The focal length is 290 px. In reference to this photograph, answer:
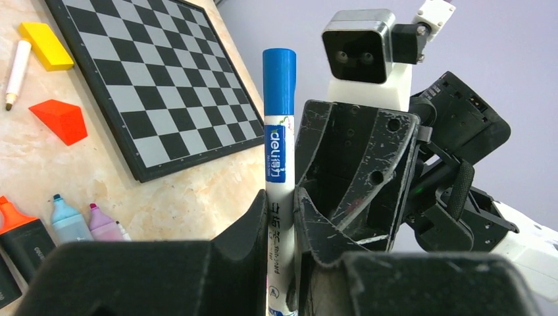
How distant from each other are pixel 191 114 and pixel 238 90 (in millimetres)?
163

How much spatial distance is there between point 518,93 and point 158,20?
0.647 m

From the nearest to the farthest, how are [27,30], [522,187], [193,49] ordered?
[27,30], [193,49], [522,187]

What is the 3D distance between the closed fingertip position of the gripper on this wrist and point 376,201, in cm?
6.7

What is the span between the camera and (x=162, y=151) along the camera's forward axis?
1.151 ft

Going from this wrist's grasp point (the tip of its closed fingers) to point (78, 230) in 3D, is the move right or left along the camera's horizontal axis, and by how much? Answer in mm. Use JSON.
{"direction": "left", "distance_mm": 182}

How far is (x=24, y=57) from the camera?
281mm

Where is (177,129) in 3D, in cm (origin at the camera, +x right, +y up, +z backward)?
(-14.5, 3.9, -38.9)

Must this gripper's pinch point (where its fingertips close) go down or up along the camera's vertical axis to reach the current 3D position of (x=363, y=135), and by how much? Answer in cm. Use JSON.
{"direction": "up", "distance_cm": 3.4}

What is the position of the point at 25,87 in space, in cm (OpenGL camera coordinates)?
(-25.4, 6.9, -27.7)

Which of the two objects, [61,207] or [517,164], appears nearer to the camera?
[61,207]

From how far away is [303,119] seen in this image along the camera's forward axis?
0.643 ft

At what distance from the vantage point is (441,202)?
0.240 meters

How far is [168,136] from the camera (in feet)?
1.208

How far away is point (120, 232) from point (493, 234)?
34.2 centimetres

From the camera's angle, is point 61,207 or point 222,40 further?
point 222,40

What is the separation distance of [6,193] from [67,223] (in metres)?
0.050

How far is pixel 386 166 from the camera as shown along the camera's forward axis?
160mm

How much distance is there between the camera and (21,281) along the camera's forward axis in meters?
0.217

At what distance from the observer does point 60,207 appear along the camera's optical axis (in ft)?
0.811

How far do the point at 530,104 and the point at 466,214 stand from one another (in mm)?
428

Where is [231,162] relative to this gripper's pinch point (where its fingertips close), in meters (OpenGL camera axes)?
(-0.088, 0.012, -0.336)

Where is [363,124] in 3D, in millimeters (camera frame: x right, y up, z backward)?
(51, 22, -183)

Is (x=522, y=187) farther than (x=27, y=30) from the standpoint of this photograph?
Yes

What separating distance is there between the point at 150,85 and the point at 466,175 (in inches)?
14.95

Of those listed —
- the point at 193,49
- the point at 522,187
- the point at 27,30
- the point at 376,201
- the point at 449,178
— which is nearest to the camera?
the point at 376,201

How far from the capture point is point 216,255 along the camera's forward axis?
0.039m
